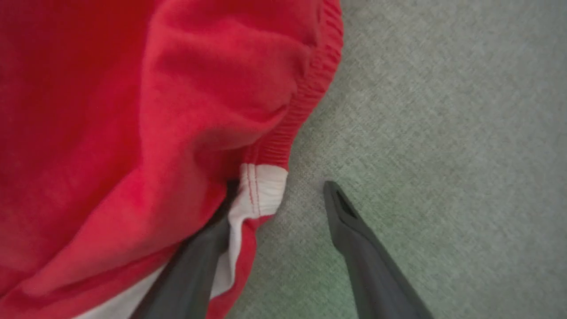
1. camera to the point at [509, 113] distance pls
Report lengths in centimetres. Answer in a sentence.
The point at [509, 113] lies at roughly 11.2 centimetres from the camera.
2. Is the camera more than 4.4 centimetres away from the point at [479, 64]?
yes
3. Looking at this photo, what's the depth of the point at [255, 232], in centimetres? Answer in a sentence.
The distance from the camera to the point at [255, 232] is 9.7 centimetres.
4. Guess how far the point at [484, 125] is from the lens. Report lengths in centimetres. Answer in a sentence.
The distance from the camera to the point at [484, 125] is 10.9 centimetres.
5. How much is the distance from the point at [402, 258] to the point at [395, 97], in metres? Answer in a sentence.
The point at [395, 97] lies at a distance from the point at [402, 258] of about 0.077 metres.
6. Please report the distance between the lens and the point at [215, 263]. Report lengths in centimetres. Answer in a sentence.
From the viewpoint of this photo, the point at [215, 263] is 7.8 centimetres away.
